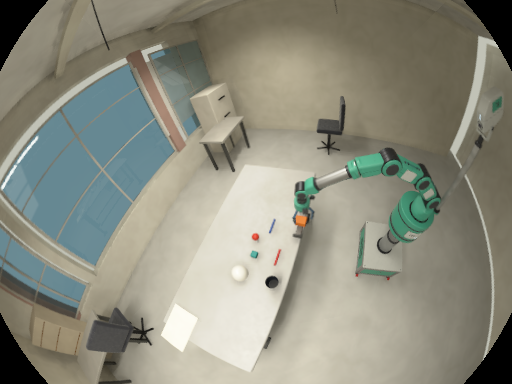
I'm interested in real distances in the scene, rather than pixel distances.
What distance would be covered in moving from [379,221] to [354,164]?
1.750m

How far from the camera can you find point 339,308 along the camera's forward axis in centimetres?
136.8

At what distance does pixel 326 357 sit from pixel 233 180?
291.0cm

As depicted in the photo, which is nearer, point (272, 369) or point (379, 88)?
point (272, 369)

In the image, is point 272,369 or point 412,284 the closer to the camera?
point 272,369

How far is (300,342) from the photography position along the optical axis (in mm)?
1230

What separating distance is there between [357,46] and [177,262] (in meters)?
4.439

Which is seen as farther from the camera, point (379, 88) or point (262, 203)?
point (379, 88)

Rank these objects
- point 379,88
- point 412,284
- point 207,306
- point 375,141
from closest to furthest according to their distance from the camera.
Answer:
point 207,306, point 412,284, point 379,88, point 375,141

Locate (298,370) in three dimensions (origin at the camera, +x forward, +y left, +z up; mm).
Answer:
(1008, -434, -1821)

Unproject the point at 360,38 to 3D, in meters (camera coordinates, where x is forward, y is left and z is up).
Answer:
(1.573, -1.696, 2.491)

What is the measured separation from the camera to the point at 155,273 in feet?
6.754

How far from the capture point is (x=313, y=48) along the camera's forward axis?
6.803 ft

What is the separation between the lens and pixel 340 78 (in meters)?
2.322

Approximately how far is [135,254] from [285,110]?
397.7 centimetres

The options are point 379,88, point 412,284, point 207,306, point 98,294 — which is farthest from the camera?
point 379,88

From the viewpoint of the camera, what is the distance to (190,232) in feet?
7.972

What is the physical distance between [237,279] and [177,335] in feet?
2.285

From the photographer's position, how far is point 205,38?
7.860ft

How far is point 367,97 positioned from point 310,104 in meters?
1.171

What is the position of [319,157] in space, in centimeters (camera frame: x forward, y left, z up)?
(287.4, -114.0, 61.9)

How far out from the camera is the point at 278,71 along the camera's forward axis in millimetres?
2666

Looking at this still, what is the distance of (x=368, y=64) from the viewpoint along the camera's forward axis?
187.1cm
